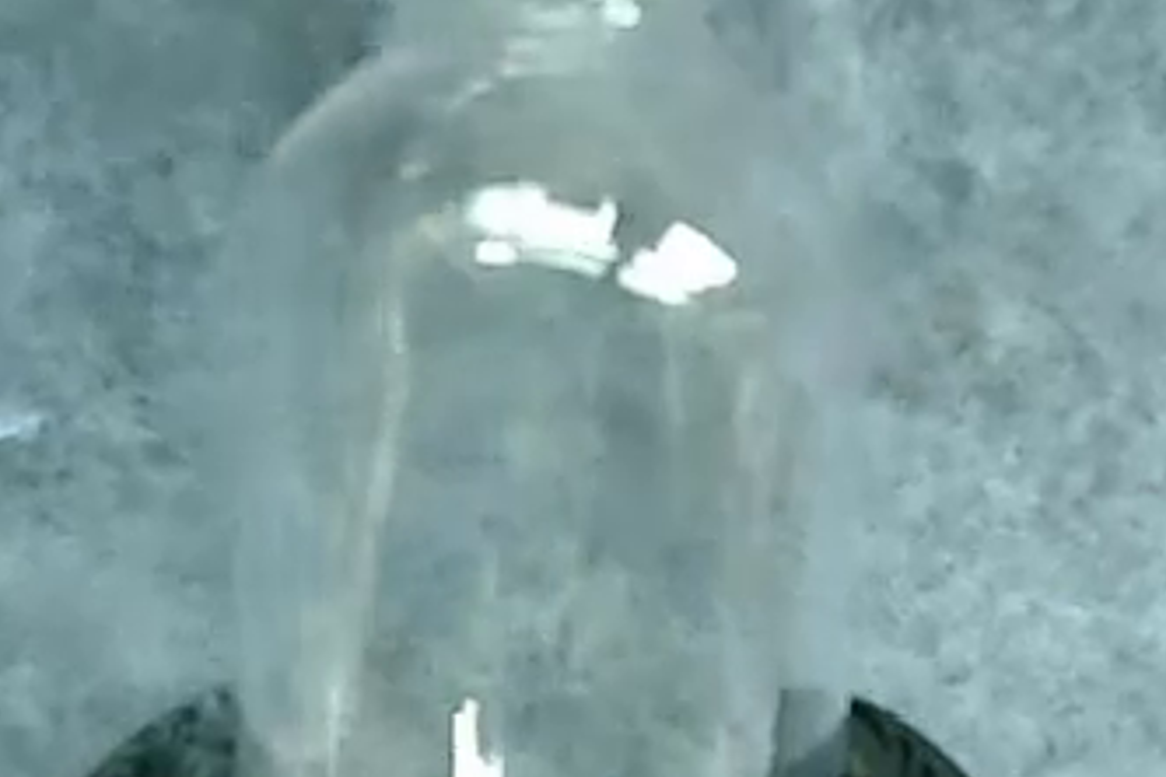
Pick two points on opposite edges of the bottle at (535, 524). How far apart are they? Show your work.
Physical size ≈ 4.4 cm
Opposite edges: (240, 530), (814, 519)
Size in the image = √((814 − 240)² + (530 − 519)²) = 574 px
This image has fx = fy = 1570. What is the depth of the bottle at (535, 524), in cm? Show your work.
Depth = focal length × physical size / size in the image = 1570 × 4.4 / 574 = 12.0 cm
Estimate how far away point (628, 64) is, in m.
0.111
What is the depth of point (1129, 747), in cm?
13.1
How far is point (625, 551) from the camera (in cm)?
11.6
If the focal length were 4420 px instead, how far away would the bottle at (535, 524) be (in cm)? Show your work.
Depth = focal length × physical size / size in the image = 4420 × 4.4 / 574 = 33.9 cm
